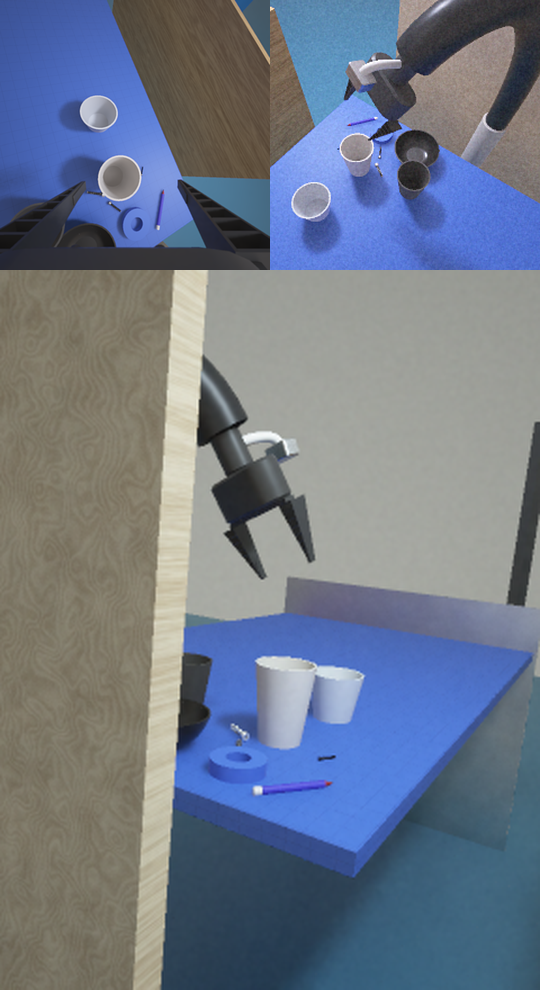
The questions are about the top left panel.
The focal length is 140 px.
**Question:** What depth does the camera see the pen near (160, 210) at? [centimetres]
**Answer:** Roughly 37.6 cm.

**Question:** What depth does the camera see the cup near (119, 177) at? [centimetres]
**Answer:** Roughly 37.3 cm.

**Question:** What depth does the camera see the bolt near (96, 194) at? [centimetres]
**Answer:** Roughly 34.2 cm.

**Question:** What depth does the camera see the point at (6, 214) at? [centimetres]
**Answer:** Roughly 29.0 cm.

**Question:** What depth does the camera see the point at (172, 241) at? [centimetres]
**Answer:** Roughly 100.9 cm.

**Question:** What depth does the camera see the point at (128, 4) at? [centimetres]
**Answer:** Roughly 94.2 cm.

